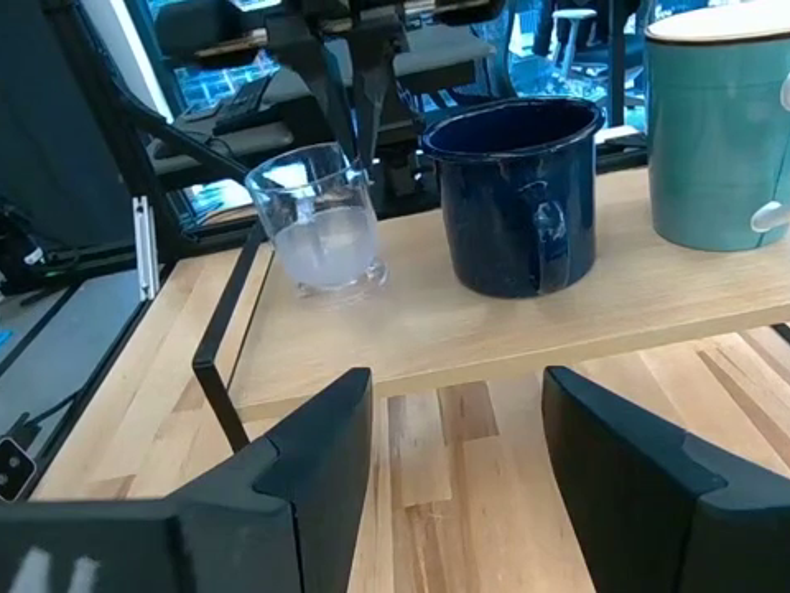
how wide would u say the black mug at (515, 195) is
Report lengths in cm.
8.4 centimeters
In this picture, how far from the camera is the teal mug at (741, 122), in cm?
26.5 centimeters
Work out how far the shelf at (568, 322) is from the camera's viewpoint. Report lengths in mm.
286 millimeters
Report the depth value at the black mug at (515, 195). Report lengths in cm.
26.8 centimeters
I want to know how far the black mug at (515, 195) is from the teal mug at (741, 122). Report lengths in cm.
11.9 centimeters
